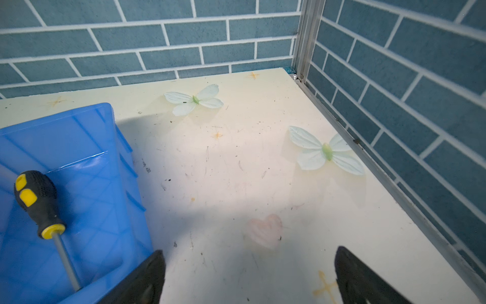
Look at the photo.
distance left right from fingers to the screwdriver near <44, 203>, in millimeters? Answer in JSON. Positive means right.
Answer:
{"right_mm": -193}
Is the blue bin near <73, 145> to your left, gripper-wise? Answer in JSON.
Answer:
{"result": true}
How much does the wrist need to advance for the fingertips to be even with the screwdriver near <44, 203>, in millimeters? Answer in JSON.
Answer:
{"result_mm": 69}
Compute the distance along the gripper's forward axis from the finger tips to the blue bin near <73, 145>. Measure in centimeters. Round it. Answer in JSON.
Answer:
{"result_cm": 13}
